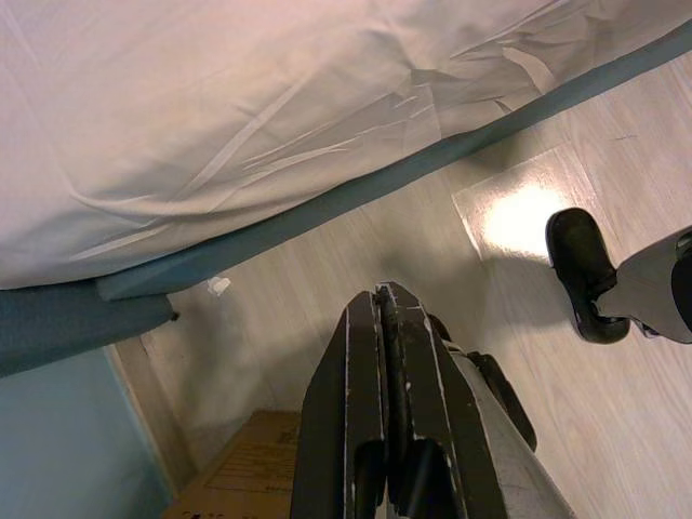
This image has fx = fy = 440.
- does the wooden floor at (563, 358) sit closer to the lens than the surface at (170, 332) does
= yes
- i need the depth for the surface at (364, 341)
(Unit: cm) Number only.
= 8.1
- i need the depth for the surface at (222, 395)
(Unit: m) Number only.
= 0.748
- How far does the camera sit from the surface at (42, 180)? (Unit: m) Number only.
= 0.317
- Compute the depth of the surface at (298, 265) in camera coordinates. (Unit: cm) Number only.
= 69.3
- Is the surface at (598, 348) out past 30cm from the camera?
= yes
